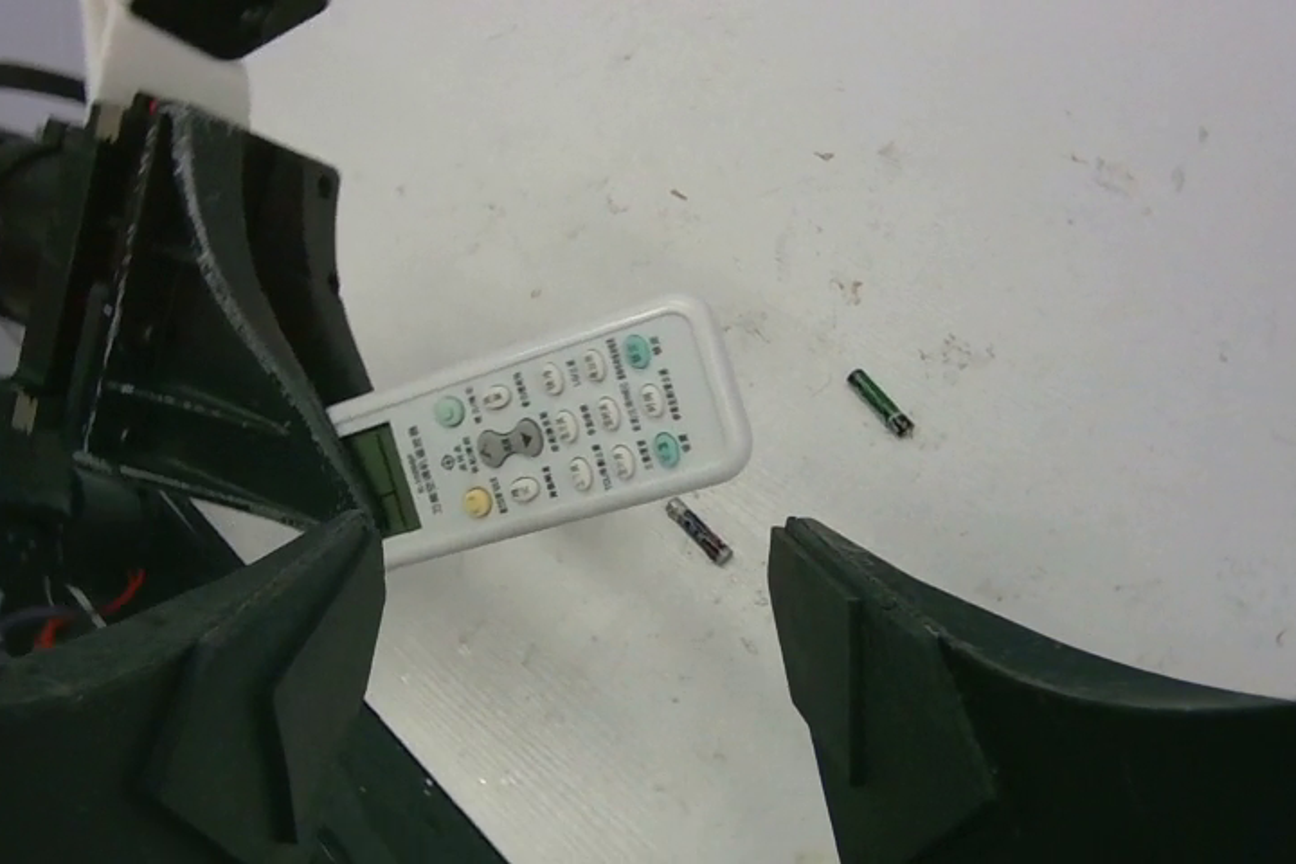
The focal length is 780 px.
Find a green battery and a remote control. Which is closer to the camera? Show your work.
Green battery: at (863, 386), depth ≈ 42.0 cm
Remote control: at (566, 431), depth ≈ 20.0 cm
Compare the depths: 20.0 < 42.0
Answer: remote control
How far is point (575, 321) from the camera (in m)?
0.478
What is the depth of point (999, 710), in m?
0.070
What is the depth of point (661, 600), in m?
0.409
